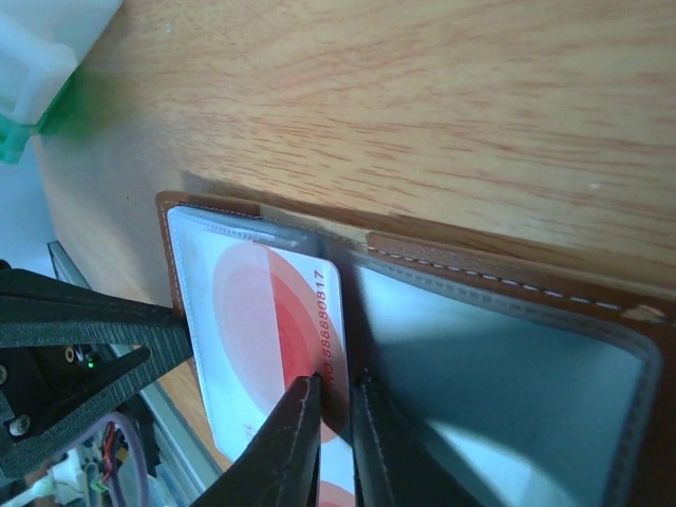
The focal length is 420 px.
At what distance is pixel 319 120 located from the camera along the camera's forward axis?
0.088m

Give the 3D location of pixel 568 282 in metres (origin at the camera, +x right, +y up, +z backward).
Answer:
(0.032, -0.004, -0.057)

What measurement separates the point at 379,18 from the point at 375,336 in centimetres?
6.1

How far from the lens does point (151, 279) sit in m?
0.222

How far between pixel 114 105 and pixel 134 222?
0.059 meters

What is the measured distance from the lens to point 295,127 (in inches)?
3.75

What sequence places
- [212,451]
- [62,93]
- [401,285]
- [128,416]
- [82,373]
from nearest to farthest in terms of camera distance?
1. [401,285]
2. [82,373]
3. [212,451]
4. [62,93]
5. [128,416]

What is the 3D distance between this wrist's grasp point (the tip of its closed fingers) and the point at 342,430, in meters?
0.008

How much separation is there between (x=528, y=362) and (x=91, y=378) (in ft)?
0.545

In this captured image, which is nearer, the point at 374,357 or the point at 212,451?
the point at 374,357

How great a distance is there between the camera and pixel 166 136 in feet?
0.514

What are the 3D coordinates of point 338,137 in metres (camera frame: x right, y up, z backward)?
(0.001, 0.023, -0.085)

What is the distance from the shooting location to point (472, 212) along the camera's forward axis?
0.066m

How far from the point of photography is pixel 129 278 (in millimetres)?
264

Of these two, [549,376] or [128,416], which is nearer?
[549,376]

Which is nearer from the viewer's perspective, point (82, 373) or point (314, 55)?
point (314, 55)

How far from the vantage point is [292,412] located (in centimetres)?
7.2

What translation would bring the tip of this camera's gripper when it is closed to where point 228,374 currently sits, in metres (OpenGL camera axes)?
(-0.034, -0.005, -0.034)

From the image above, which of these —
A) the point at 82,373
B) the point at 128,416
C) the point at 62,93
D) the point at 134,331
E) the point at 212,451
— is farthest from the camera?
the point at 128,416

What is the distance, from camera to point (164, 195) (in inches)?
6.26

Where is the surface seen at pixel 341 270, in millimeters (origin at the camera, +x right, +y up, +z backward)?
(1, -4, -92)

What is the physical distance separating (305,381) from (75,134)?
28.4 centimetres

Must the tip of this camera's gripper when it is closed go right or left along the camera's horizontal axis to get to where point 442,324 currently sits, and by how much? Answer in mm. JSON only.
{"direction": "right", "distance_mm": 19}

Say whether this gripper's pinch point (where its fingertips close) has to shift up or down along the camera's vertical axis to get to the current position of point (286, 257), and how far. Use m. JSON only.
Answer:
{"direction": "up", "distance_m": 0.032}

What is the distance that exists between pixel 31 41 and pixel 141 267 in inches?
5.08

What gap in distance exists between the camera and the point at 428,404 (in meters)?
0.083
